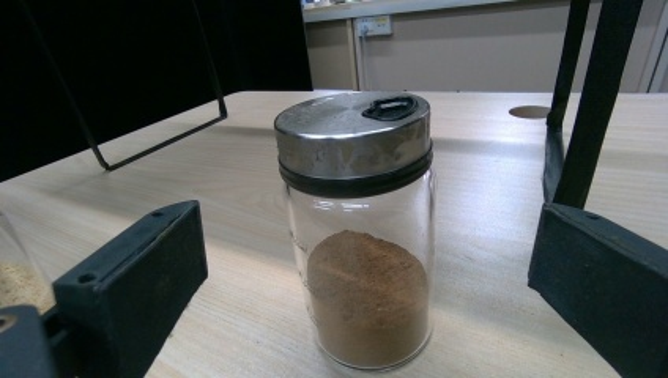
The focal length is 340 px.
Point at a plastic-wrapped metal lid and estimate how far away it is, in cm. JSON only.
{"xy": [353, 139], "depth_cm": 10.0}
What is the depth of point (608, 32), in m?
0.135
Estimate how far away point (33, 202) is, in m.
0.356
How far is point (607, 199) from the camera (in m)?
0.233
